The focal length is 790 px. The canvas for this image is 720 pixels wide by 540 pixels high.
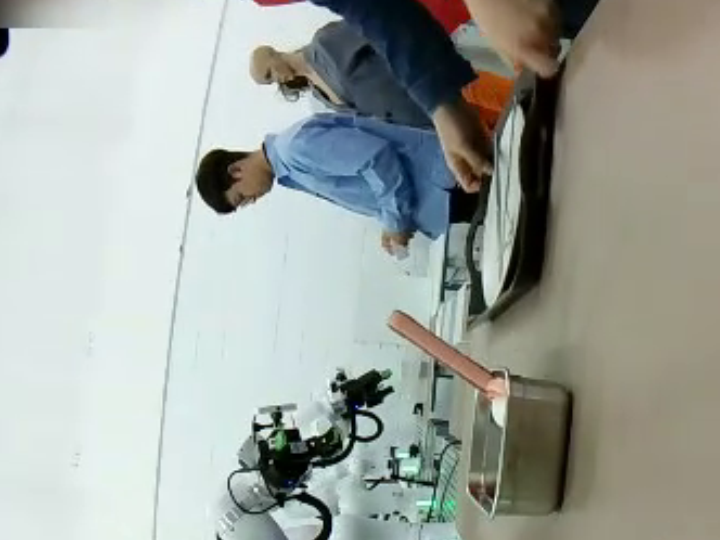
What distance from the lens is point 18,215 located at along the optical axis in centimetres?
455.6

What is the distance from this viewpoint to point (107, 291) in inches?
186.53

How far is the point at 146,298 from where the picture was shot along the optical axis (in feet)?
15.858

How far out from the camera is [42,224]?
4.603 meters

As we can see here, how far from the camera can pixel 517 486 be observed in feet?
1.949

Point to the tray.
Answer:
(510,209)

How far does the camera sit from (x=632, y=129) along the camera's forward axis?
0.551m

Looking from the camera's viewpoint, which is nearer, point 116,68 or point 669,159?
point 669,159

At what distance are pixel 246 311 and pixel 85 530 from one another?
1717 mm

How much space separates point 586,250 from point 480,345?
1.845ft

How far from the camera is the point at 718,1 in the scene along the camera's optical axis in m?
0.401

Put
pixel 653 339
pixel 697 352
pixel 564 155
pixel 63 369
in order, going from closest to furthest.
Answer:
pixel 697 352, pixel 653 339, pixel 564 155, pixel 63 369

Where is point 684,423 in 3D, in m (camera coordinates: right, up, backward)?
(0.170, -0.079, -0.384)

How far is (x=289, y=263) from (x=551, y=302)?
4.296 metres

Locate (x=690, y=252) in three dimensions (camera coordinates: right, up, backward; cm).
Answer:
(18.2, 1.3, -41.1)

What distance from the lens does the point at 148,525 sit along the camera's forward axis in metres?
4.696

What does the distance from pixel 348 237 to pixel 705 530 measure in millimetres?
4725

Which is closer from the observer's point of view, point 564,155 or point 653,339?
point 653,339
